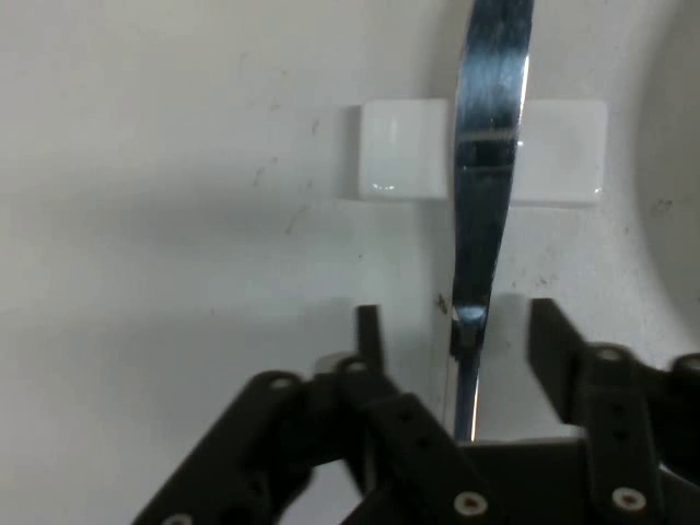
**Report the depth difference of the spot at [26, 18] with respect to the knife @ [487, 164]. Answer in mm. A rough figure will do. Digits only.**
38

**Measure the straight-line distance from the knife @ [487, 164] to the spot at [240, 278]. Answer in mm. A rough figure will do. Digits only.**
94

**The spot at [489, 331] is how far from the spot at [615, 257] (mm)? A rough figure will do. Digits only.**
47

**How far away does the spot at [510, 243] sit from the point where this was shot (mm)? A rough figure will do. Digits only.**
220

